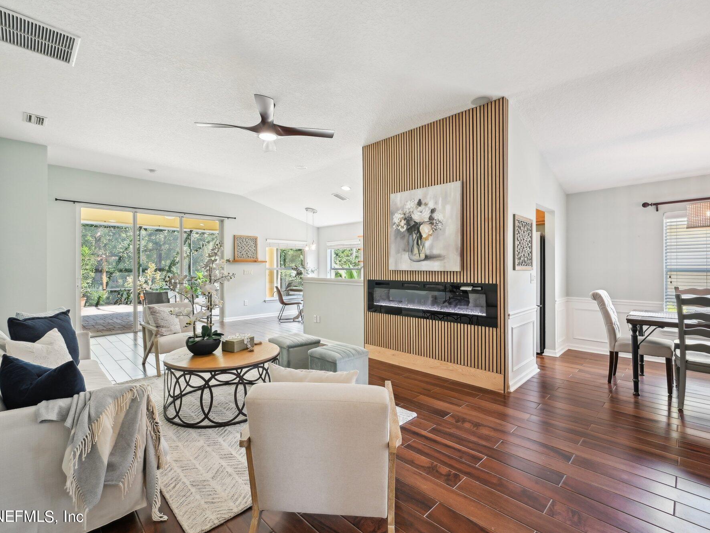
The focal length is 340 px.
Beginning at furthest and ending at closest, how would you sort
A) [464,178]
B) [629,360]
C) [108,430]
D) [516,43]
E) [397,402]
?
[629,360], [464,178], [397,402], [516,43], [108,430]

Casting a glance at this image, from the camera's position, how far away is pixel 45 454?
1.46m

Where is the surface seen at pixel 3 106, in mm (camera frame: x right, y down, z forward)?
(-3602, -1635, 3511)

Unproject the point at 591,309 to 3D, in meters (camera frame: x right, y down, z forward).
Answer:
(3.48, 0.63, 5.10)

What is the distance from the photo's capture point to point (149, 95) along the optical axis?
3.39m

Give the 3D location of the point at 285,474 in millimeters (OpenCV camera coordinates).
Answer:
(-297, 886, 1465)

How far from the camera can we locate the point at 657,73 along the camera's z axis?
2.73 meters

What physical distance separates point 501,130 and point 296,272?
7102 mm

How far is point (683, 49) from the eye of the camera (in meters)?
2.48

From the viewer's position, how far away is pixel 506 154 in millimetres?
3406

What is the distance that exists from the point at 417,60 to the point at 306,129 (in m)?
1.16

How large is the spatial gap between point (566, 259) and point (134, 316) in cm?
769

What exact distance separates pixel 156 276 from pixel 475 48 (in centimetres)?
667

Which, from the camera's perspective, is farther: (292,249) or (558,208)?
(292,249)

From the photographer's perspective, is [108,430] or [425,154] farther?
[425,154]

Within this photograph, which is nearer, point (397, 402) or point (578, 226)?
point (397, 402)

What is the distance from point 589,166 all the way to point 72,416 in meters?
5.57

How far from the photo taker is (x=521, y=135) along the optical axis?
3732mm

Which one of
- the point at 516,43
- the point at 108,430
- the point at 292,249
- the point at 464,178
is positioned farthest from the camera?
the point at 292,249

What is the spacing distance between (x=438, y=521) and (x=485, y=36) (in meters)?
3.04

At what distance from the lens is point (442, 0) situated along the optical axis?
217 centimetres

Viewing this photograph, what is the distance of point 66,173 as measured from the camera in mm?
5849

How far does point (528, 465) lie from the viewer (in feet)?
7.12
